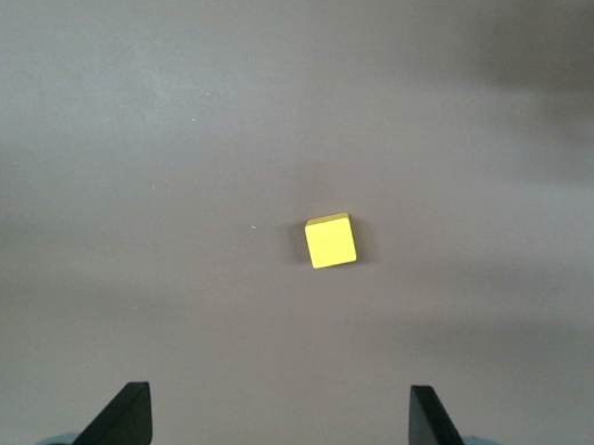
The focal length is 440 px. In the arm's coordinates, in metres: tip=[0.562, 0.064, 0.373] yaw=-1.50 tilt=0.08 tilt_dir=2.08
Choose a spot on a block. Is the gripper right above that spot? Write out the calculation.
Block: at (330, 244)
Going straight down, the gripper lands at: (321, 246)
Offset right in the image ≈ 0.010 m
Offset up in the image ≈ 0.003 m
Image right, in the arm's axes = (cos(yaw), sin(yaw)) = (cos(-1.50), sin(-1.50)) = (0.071, -0.997)
Image up, in the arm's axes = (-sin(yaw), cos(yaw)) = (0.997, 0.071)
Move = offset right · image right + offset up · image up = 0.010 · (0.071, -0.997) + 0.003 · (0.997, 0.071) = (0.004, -0.010) m
New position = tip + move = (0.562, 0.064) + (0.004, -0.010) = (0.566, 0.054) m
Distance to move = √(0.004² + (-0.010)²) = 0.011 m
Lined up (within 0.02 m)? 0.011 < 0.02, so yes
